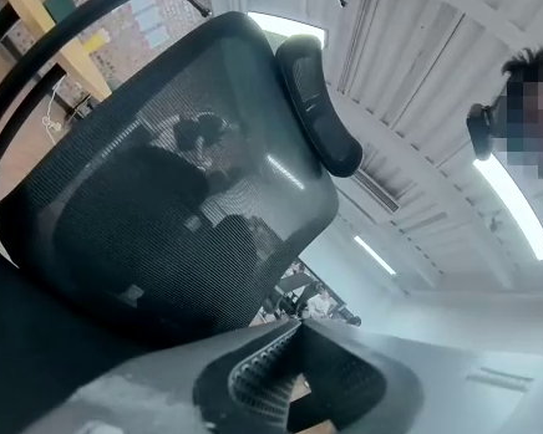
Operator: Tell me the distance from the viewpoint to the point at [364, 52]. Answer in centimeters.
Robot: Somewhere near 143.0cm.
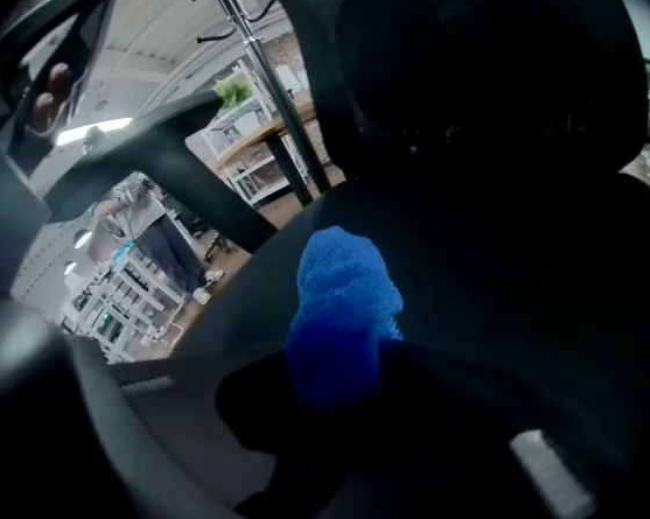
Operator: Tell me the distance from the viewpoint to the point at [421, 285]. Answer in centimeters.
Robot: Somewhere near 11.2cm.
